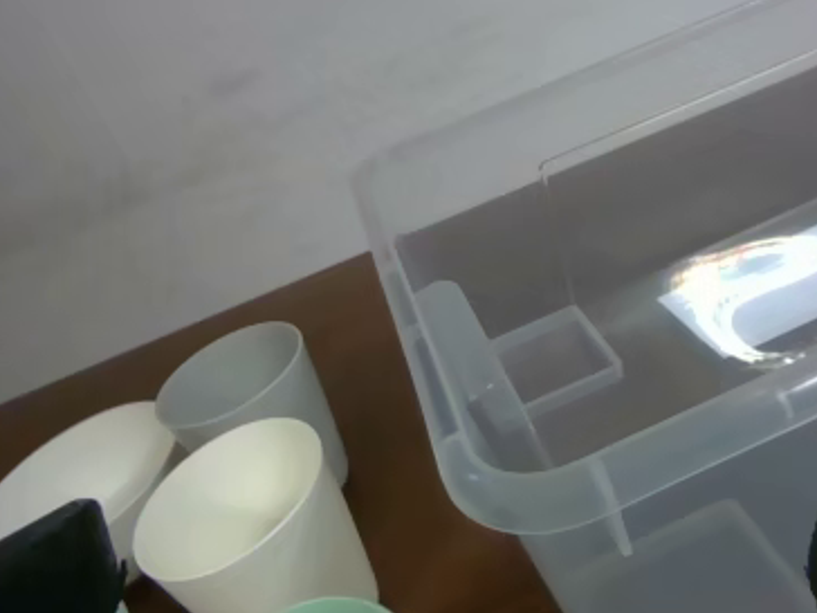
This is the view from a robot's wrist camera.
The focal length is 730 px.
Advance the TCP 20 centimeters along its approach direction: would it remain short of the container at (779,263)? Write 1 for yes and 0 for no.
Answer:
1
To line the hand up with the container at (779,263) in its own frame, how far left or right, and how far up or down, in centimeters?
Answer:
17.4 centimeters to the right and 10.2 centimeters down
